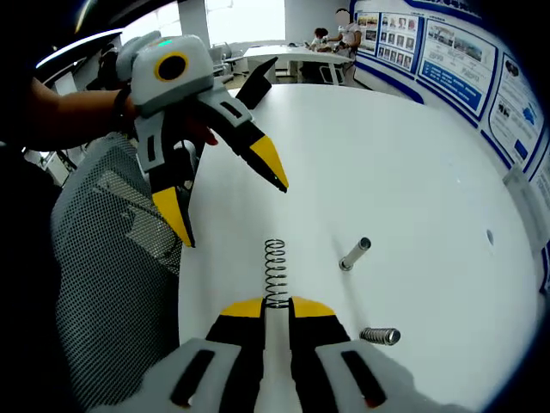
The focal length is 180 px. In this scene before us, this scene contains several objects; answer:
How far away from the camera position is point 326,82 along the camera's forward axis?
69.61 inches

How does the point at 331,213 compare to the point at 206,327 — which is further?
the point at 331,213

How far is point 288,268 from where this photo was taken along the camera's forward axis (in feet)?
0.625

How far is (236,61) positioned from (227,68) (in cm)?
113.9

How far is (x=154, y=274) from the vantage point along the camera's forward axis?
0.197 m

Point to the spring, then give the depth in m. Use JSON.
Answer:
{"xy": [275, 271], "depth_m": 0.189}

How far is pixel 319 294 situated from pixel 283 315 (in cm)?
4.3

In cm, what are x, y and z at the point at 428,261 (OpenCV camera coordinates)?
(20.9, 6.8, 18.0)

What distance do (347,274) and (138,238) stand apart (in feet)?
0.881

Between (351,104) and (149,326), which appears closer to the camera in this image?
(149,326)

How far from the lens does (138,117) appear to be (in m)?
0.112

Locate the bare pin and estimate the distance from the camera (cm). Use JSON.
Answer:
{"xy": [354, 253], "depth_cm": 15.5}

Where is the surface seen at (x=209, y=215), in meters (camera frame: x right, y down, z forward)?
(-0.093, 0.005, 0.232)

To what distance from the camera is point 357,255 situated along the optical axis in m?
0.155

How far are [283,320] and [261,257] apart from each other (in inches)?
2.90

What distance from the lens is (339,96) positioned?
0.475 m

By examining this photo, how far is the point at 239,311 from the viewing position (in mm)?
79

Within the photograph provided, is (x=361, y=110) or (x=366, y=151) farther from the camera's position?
(x=361, y=110)

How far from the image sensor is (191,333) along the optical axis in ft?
0.481
